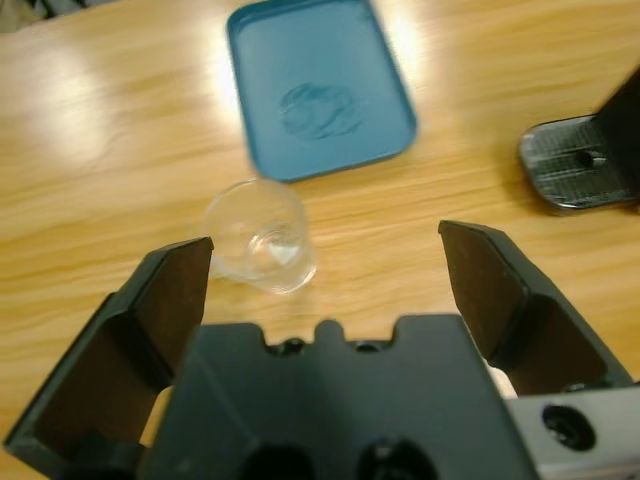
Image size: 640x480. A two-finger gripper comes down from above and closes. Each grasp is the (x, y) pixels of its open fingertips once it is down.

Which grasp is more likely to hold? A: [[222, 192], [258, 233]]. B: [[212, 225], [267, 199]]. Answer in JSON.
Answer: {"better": "A", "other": "finger_hits_object"}

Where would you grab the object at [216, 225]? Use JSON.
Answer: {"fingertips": [[204, 246], [301, 186]]}

